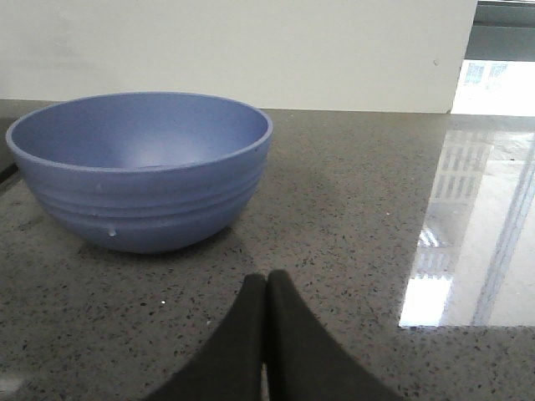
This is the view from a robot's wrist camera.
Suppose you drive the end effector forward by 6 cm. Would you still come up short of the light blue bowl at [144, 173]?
yes
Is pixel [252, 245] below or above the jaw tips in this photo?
Pixel [252, 245] appears above the jaw tips in the photo.
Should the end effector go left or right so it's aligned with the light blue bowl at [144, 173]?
Left, no doubt.
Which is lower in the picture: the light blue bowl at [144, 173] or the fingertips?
The fingertips are lower in the picture.
